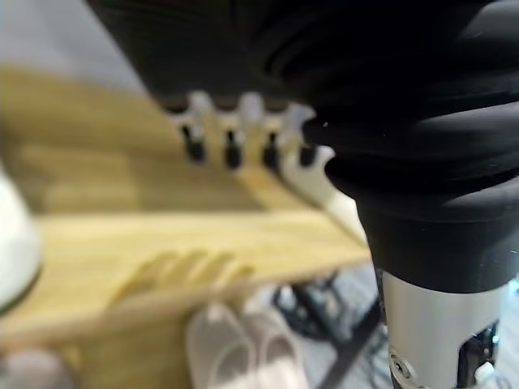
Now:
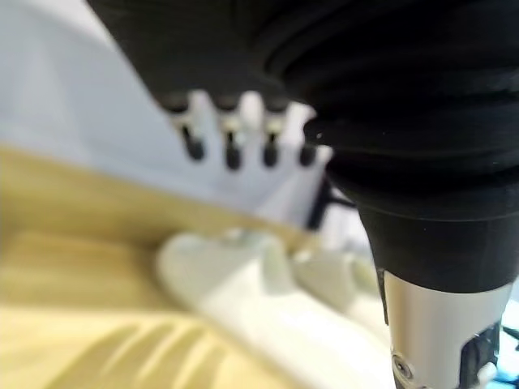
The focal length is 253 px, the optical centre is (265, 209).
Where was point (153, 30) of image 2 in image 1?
on the gripper
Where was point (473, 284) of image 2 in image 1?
on the gripper
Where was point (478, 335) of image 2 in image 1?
on the gripper
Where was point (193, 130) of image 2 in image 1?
on the gripper
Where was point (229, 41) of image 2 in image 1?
on the gripper
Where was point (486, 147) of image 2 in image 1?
on the gripper
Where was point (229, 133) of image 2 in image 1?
on the gripper
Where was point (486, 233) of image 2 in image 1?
on the gripper
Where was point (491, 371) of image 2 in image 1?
on the gripper
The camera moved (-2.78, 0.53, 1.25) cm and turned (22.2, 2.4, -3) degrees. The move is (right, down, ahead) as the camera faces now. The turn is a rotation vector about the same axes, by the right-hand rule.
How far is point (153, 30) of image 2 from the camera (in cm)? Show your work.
Same point in image 1: it moves with the camera, so can't triangulate
Estimated depth ≈ 7.1 cm
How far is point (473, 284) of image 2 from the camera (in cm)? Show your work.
Same point in image 1: it moves with the camera, so can't triangulate
Estimated depth ≈ 7.3 cm
